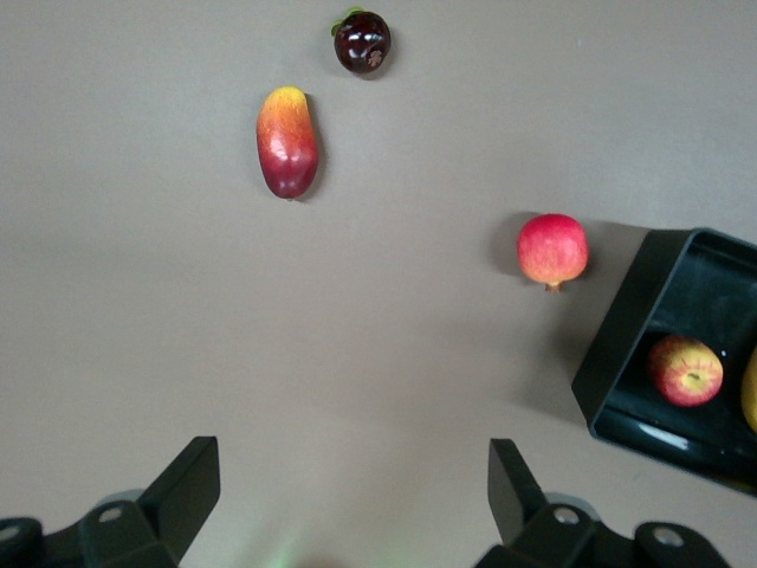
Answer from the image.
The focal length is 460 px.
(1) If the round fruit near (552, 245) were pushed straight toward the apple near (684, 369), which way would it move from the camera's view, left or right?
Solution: right
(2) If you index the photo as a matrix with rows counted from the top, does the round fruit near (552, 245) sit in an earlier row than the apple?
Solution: yes
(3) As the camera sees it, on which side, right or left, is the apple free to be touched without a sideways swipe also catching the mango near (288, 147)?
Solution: right
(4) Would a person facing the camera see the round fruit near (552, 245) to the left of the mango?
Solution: yes
